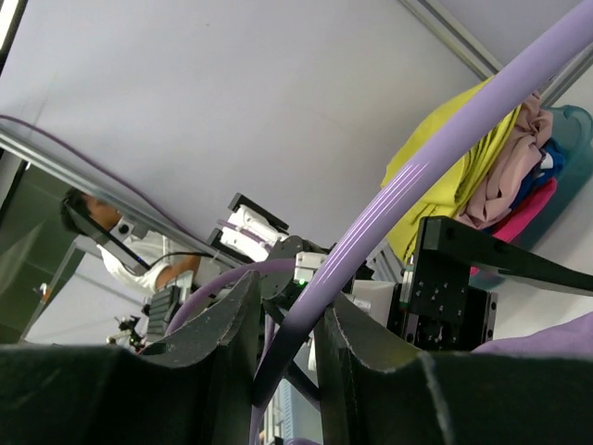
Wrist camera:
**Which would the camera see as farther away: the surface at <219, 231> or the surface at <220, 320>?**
surface at <219, 231>

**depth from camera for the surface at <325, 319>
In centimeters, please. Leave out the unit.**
9.7

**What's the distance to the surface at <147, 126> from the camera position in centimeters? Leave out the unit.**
78.4

